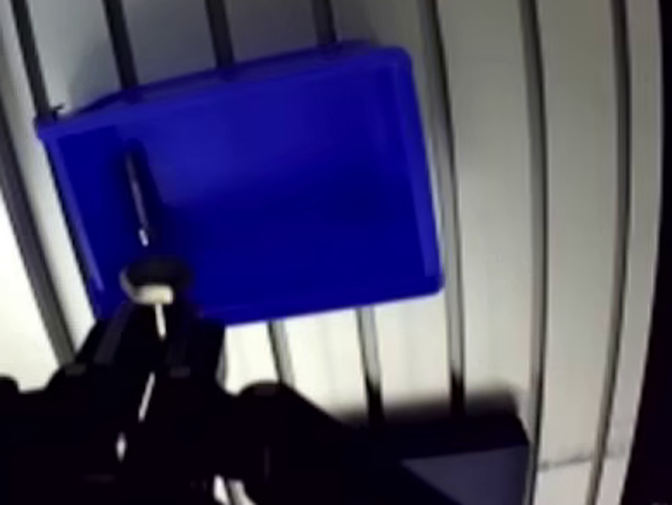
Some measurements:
Operator: Estimate how far from the lens the spot at pixel column 284, row 293 is. Give it in cm. Digits only.
Robot: 28.8
Operator: In the actual world, the spot at pixel column 216, row 45 is how far from the spot at pixel column 477, row 485 (cm)? Digits only.
Robot: 28.9
Operator: Tell which is farther away: the spot at pixel column 361, row 379 or the spot at pixel column 569, row 159.
Robot: spot at pixel column 361, row 379
Operator: Which is further off, the spot at pixel column 216, row 45 or the spot at pixel column 477, row 485?
Robot: spot at pixel column 477, row 485
Operator: the depth at the spot at pixel column 316, row 87 (cm)? Digits only.
Robot: 31.0
Operator: Could you check if the spot at pixel column 553, row 35 is closer to the camera than 50 cm?
Robot: yes
